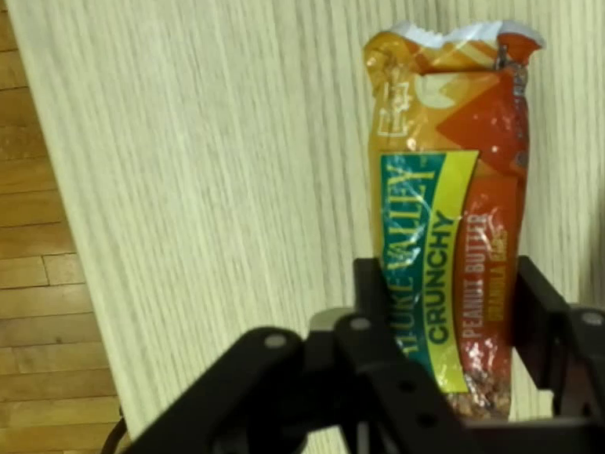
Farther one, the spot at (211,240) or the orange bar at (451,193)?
Farther: the spot at (211,240)
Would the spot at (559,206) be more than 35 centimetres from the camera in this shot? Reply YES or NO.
NO
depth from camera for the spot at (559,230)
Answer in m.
About 0.203 metres from the camera.
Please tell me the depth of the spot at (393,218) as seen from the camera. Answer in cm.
About 14.4 centimetres from the camera.
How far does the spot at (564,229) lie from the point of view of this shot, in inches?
I'd estimate 8.0 inches.
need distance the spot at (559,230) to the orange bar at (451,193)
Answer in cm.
I get 8.6 centimetres.
